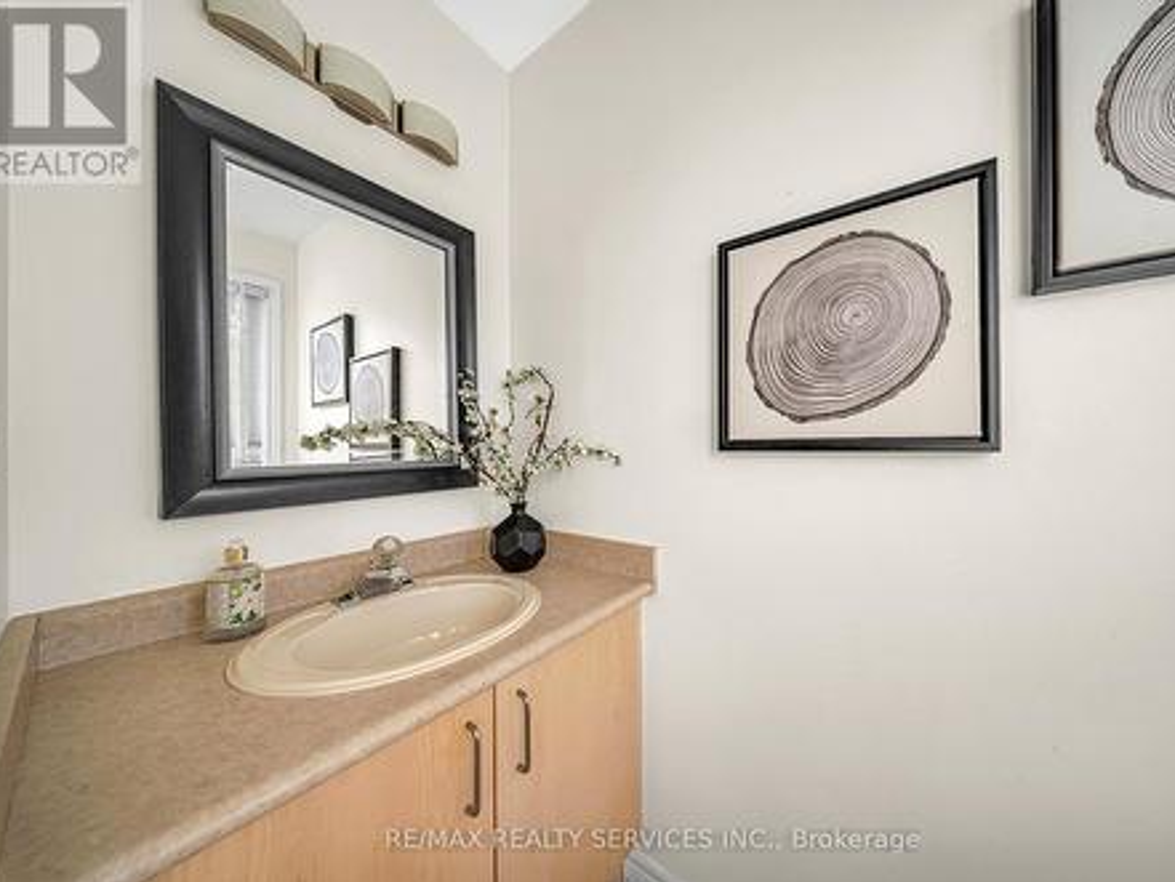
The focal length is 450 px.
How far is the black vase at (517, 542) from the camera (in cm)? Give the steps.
Edges: (517, 502), (517, 573)
Actual size ≈ 18.8 cm
Apparent size = 573 − 502 = 71 px
Distance = focal length × actual size ÷ apparent size = 450 × 18.8 ÷ 71 = 119.2 cm
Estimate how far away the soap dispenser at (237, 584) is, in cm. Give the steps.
Edges: (235, 540), (235, 639)
Actual size ≈ 17.5 cm
Apparent size = 639 − 540 = 99 px
Distance = focal length × actual size ÷ apparent size = 450 × 17.5 ÷ 99 = 79.5 cm
